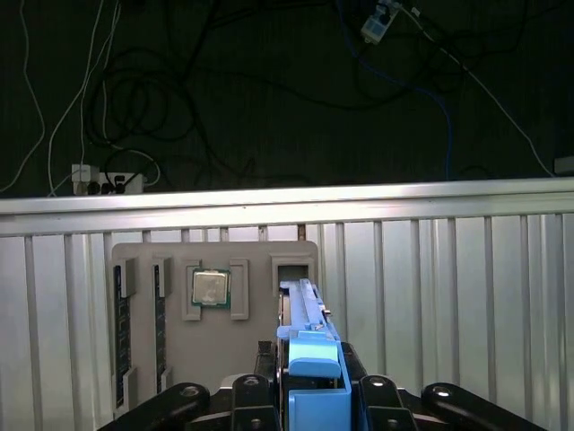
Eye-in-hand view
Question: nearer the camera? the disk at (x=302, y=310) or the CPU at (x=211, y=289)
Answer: The disk.

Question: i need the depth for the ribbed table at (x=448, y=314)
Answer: 37.7 cm.

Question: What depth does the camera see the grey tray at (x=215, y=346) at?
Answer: 35.9 cm.

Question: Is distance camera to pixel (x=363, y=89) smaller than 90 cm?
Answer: No.

